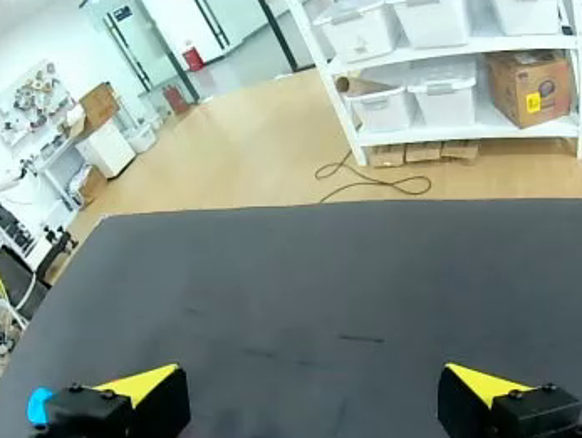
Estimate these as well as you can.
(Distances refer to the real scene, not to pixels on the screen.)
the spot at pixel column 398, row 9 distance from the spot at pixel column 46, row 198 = 4.3 m
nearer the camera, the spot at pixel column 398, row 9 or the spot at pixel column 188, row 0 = the spot at pixel column 398, row 9
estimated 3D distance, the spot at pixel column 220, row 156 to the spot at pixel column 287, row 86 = 1.1 m
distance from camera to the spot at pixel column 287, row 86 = 3.3 m
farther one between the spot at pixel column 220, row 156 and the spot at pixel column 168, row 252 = the spot at pixel column 220, row 156
